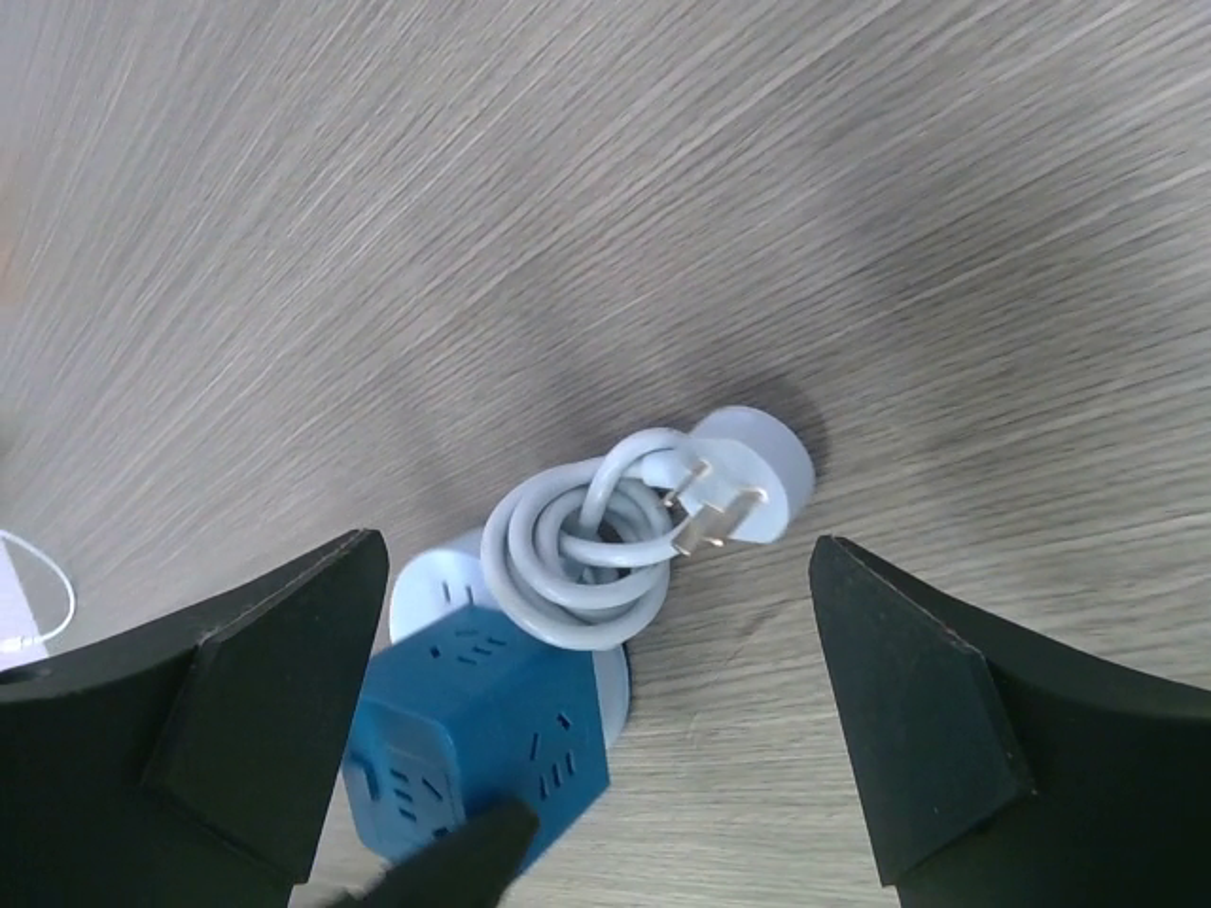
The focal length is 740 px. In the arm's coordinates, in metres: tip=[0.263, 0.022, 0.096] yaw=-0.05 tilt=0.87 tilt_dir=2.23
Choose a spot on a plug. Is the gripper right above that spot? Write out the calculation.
Plug: at (742, 473)
Spot straight below the gripper: (723, 482)
Offset right in the image ≈ 0.005 m
Offset up in the image ≈ 0.003 m
Image right, in the arm's axes = (cos(yaw), sin(yaw)) = (cos(-0.05), sin(-0.05)) = (0.999, -0.050)
Image up, in the arm's axes = (-sin(yaw), cos(yaw)) = (0.050, 0.999)
Move = offset right · image right + offset up · image up = 0.005 · (0.999, -0.050) + 0.003 · (0.050, 0.999) = (0.005, 0.003) m
New position = tip + move = (0.263, 0.022) + (0.005, 0.003) = (0.268, 0.025) m
Distance to move = √(0.005² + 0.003²) = 0.006 m
Lined up (within 0.02 m)? 0.006 < 0.02, so yes
